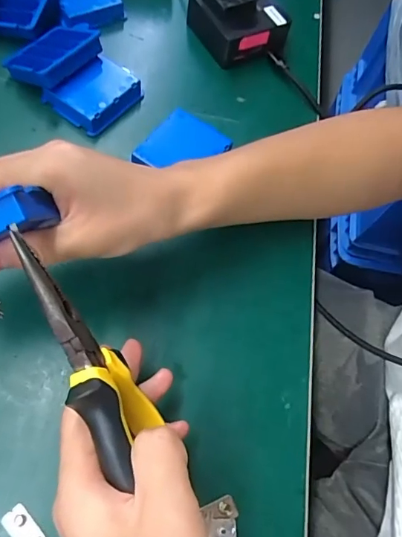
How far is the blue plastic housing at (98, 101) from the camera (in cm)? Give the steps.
Opposite edges: (65, 120), (127, 69)
Real size ≈ 7.0 cm
Size in pixels = √((127 − 65)² + (120 − 69)²) = 80 px
Focal length ≈ 440 px
Depth = focal length × real size / size in pixels = 440 × 7.0 / 80 = 38.5 cm
